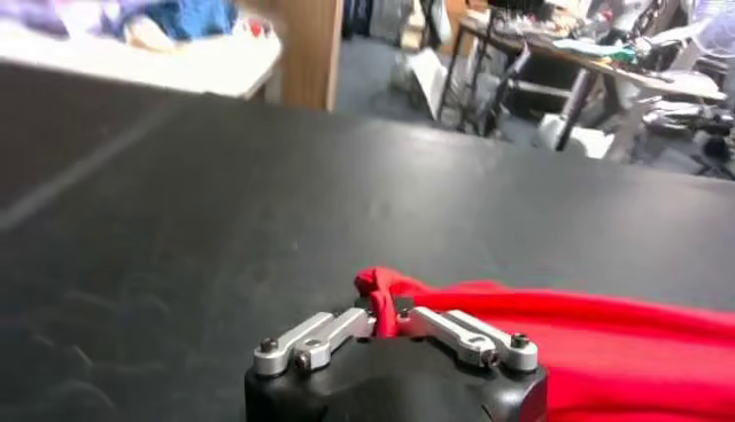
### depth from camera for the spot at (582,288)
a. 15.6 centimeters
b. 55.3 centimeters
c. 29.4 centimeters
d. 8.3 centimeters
c.

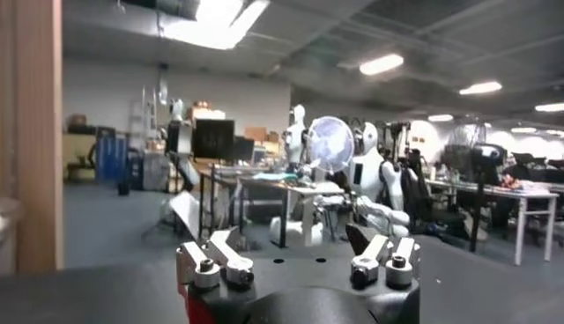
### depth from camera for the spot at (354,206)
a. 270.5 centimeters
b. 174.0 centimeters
b.

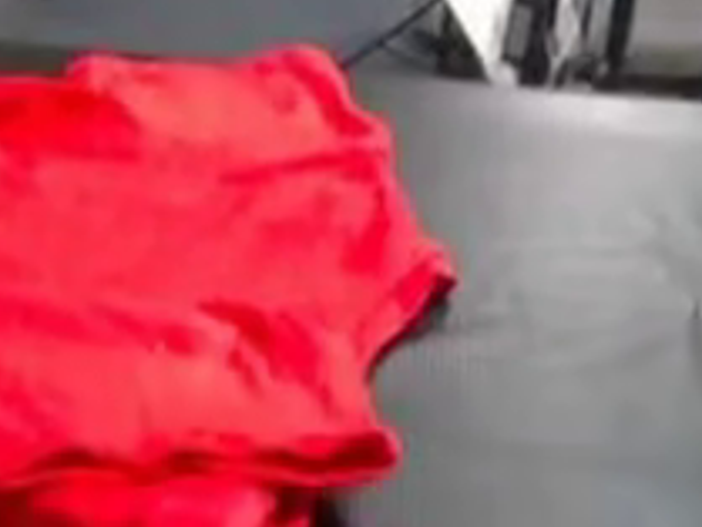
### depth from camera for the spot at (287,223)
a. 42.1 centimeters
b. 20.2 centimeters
a.

